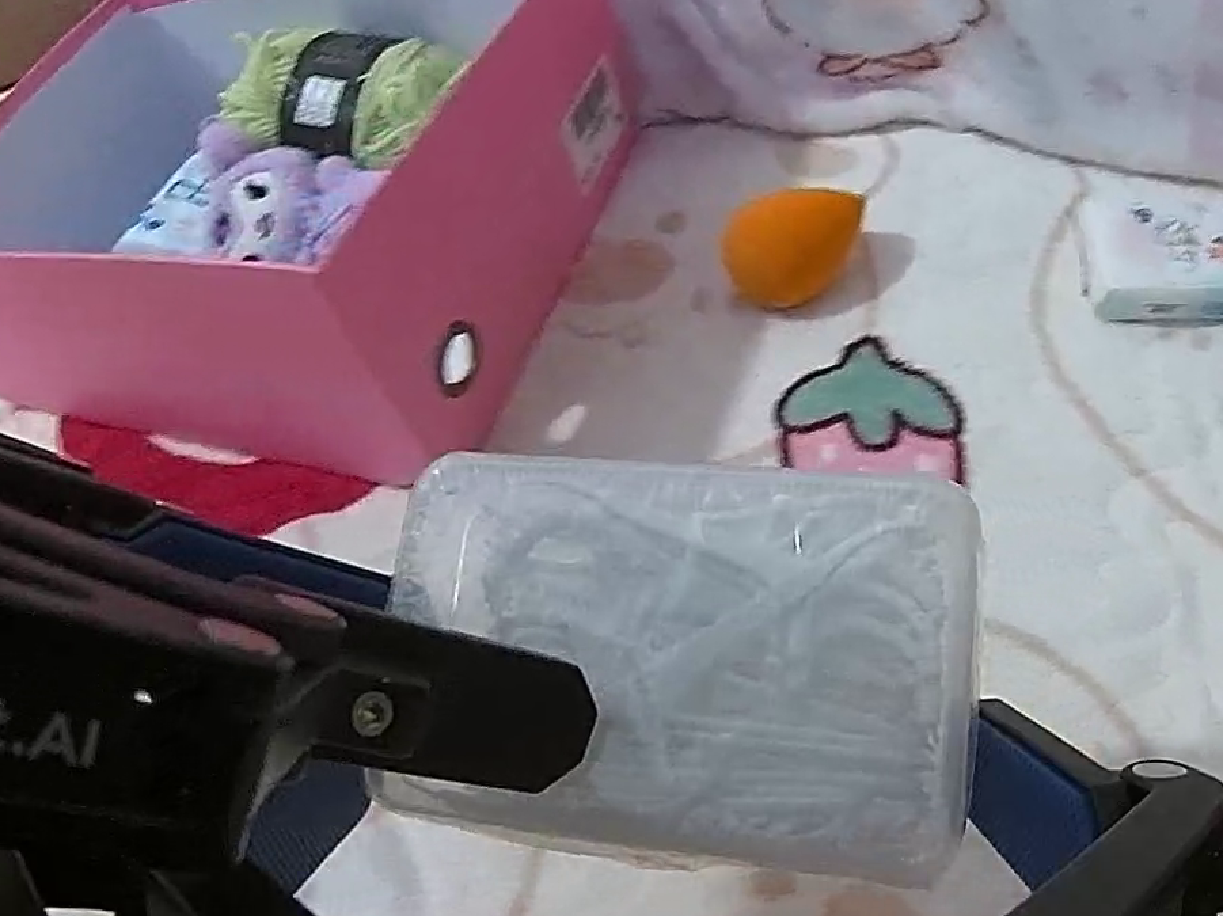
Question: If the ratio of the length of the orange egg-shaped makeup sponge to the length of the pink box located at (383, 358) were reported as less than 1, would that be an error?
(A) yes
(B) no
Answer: B

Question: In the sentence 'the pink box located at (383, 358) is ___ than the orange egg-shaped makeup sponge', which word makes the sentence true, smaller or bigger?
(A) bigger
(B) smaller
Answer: A

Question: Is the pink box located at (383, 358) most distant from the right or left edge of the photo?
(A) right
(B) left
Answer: A

